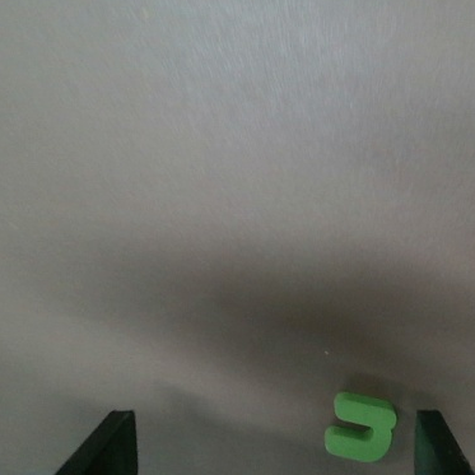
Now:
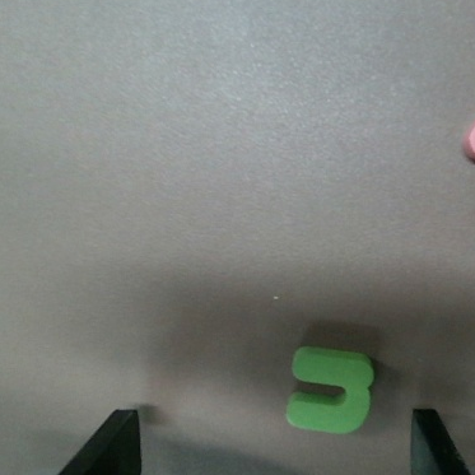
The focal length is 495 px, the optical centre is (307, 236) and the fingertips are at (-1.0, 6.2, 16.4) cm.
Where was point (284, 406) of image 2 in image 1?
[322, 435]
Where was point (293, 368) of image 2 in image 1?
[334, 408]
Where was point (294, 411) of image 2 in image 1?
[331, 442]
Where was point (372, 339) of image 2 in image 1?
[396, 390]
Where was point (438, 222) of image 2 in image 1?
[458, 307]
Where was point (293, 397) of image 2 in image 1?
[330, 430]
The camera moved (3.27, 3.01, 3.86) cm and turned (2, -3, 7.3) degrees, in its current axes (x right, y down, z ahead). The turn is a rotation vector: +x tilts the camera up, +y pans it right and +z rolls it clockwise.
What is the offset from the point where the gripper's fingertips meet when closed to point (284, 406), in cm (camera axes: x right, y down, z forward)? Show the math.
Same point in image 1: (322, 435)
Lens distortion: small
With the camera's turn undone = (322, 435) rotated by (-2, 3, -7.3) degrees = (375, 451)
Parallax in x = 375 - 284 = 91 px
Pixels from centre = 375 - 307 = 68 px
Depth = (focal length * move right - pixels from centre * move ahead) / parallax = (495 * 3.27 - 68 * 3.86) / 91 = (1618.65 - 262.48) / 91 = 1356.17 / 91 = 14.9 cm
Right of the camera = (x - centre x) * depth / focal length = (284 - 307) * 14.9 / 495 = -0.7 cm
Down from the camera = (y - centre y) * depth / focal length = (406 - 236) * 14.9 / 495 = 5.1 cm
Offset = (right, down, depth) - fingertips = (-0.7, 5.1, 14.9) - (-1.0, 6.2, 16.4) = (0.3, -1.1, -1.5) cm
Would closing now pinch that exact spot? maybe
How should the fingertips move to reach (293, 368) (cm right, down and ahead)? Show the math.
Same point in image 1: (334, 408)
Lens distortion: small
With the camera's turn undone = (334, 408) rotated by (-2, 3, -7.3) degrees = (384, 422)
Parallax in x = 384 - 293 = 91 px
Pixels from centre = 384 - 307 = 77 px
Depth = (focal length * move right - pixels from centre * move ahead) / parallax = (495 * 3.27 - 77 * 3.86) / 91 = (1618.65 - 297.22) / 91 = 1321.43 / 91 = 14.5 cm
Right of the camera = (x - centre x) * depth / focal length = (293 - 307) * 14.5 / 495 = -0.4 cm
Down from the camera = (y - centre y) * depth / focal length = (368 - 236) * 14.5 / 495 = 3.9 cm
Offset = (right, down, depth) - fingertips = (-0.4, 3.9, 14.5) - (-1.0, 6.2, 16.4) = (0.6, -2.3, -1.9) cm
Would closing now pinch that exact spot? no
